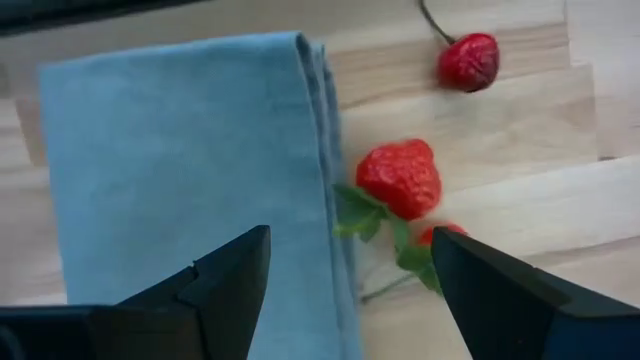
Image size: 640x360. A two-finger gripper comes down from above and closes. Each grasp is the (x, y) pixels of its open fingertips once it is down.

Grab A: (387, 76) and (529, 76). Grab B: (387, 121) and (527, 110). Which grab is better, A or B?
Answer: A

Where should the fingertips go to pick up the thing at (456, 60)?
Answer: [[438, 20], [481, 118]]

